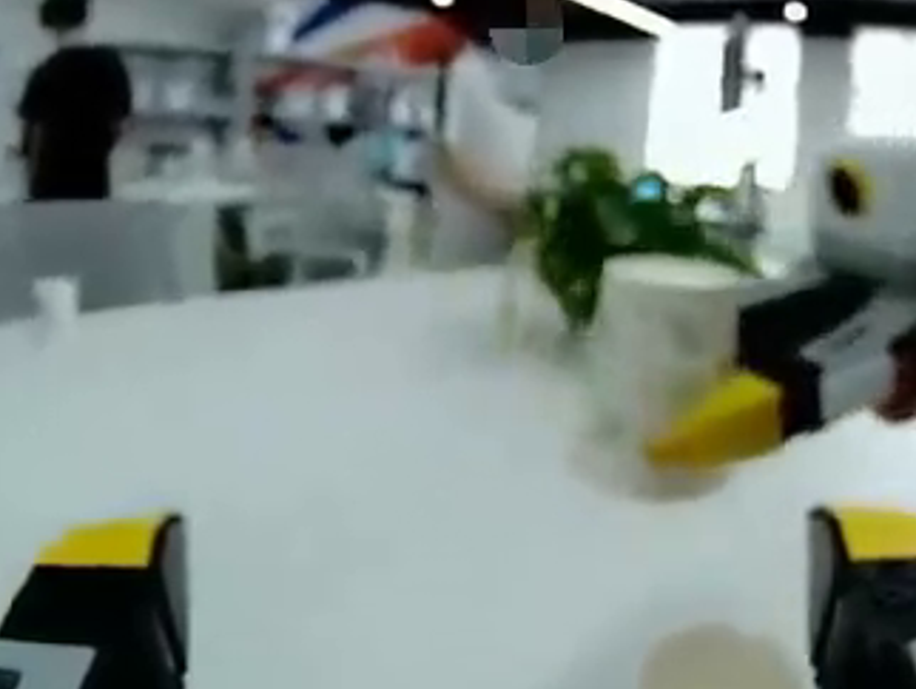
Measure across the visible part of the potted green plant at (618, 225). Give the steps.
True size ~ 31.5 cm
Opposite edges: (532, 252), (733, 191)
Apparent size = sqrt((733 - 532)**2 + (252 - 191)**2) = 210 px
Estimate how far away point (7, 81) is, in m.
3.50
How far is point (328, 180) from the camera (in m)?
2.69
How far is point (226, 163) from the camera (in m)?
4.88
